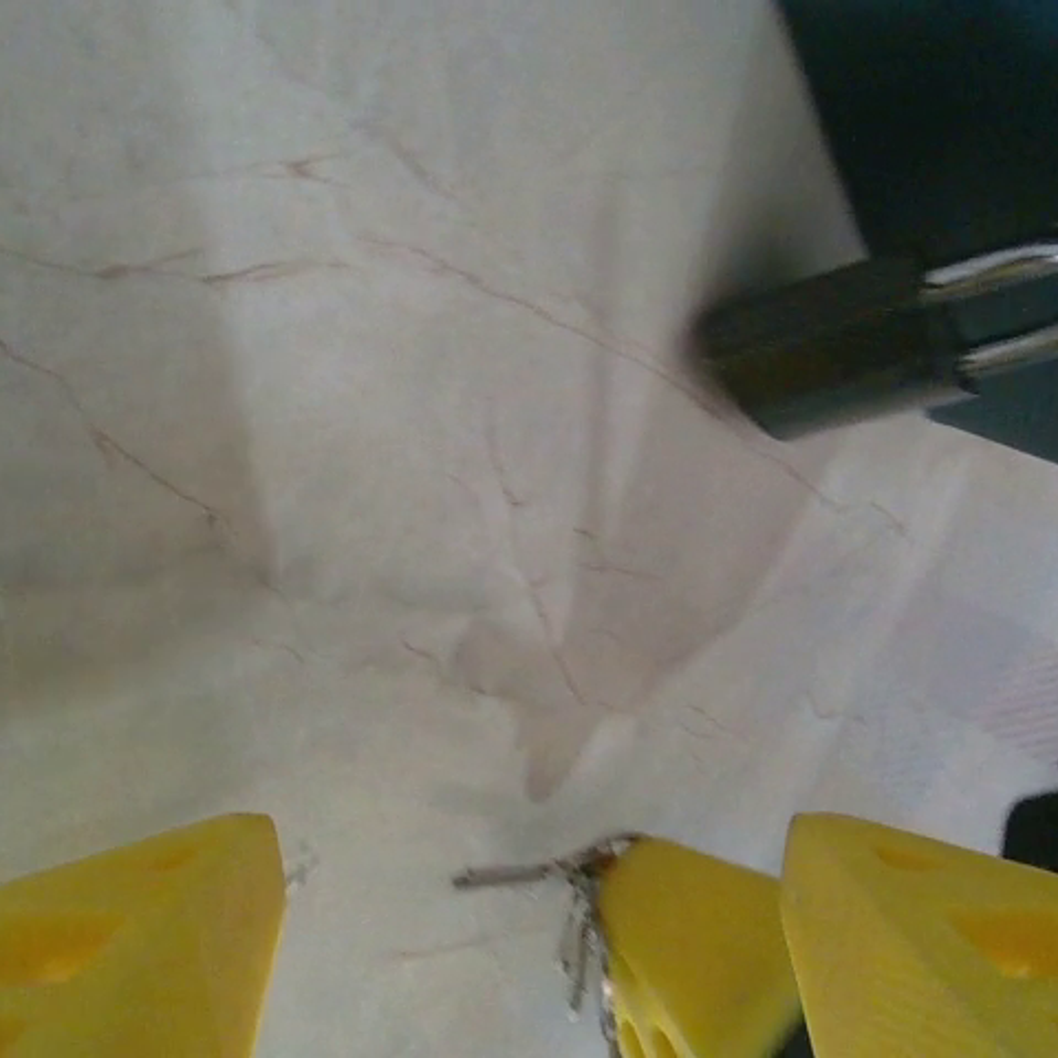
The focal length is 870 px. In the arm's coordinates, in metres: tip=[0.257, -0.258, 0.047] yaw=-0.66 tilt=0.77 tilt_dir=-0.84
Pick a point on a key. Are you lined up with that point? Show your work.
Key: pixel (505, 876)
Where the gripper would land, going straight down: (373, 719)
Error right in the image ≈ 0.021 m
Error up in the image ≈ -0.051 m
Image right, in the arm's axes = (cos(yaw), sin(yaw)) = (cos(-0.66), sin(-0.66)) = (0.790, -0.613)
Image up, in the arm's axes = (-sin(yaw), cos(yaw)) = (0.613, 0.790)
Move = error right × image right + error up × image up = 0.021 × (0.790, -0.613) + (-0.051) × (0.613, 0.790) = (-0.015, -0.053) m
Target = tip + move = (0.257, -0.258) + (-0.015, -0.053) = (0.242, -0.311) m
Distance to move = √((-0.015)² + (-0.053)²) = 0.055 m
Lined up (within 0.02 m)? 0.055 ≥ 0.02, so no
